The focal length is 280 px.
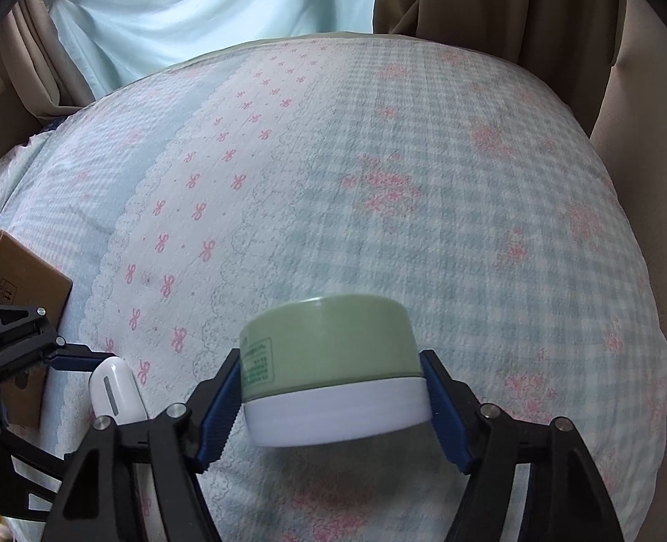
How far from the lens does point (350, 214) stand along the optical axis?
172mm

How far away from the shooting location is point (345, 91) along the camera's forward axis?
246 mm

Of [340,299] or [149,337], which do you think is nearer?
[340,299]

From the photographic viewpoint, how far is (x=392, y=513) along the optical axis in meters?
0.092

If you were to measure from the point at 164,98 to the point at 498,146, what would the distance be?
47.4 centimetres

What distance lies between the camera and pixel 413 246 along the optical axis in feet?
0.510

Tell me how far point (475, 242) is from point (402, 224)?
4.7cm

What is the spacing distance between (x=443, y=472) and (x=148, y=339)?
189mm

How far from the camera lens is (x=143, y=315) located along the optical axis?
0.157 metres

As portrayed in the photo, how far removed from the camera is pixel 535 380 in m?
0.110

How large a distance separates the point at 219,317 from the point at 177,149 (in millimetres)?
202

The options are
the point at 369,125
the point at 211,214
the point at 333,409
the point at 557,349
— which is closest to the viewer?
the point at 333,409

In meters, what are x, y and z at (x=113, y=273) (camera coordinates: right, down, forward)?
(-0.182, 0.000, 0.177)

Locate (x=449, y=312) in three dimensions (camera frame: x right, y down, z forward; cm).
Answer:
(6.1, 2.1, 13.6)

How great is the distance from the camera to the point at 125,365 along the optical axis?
0.136 meters

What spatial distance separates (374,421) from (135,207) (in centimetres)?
25.9

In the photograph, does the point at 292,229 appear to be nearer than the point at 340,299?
No

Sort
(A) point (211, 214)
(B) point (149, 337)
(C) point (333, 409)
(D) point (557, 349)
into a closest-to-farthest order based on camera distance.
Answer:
(C) point (333, 409), (D) point (557, 349), (B) point (149, 337), (A) point (211, 214)

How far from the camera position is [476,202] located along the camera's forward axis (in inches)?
6.51

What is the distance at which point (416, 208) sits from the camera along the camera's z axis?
168 millimetres

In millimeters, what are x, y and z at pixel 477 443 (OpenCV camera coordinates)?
(41, 48, 60)

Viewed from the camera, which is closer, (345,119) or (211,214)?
(211,214)

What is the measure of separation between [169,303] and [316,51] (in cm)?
39.6
